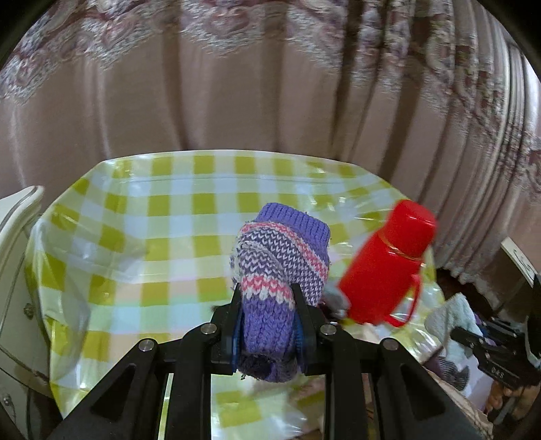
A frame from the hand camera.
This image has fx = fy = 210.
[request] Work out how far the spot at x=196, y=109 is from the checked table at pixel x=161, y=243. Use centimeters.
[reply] 35.0
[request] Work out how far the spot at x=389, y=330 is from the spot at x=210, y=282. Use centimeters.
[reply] 37.2
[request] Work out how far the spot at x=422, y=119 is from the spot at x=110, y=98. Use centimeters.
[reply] 98.7
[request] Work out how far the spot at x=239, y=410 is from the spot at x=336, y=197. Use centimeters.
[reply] 57.5
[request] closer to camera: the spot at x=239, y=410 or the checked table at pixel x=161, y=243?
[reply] spot at x=239, y=410
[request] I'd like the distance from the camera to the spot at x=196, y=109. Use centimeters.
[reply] 47.0
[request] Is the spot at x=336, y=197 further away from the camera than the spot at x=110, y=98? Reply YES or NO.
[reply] YES
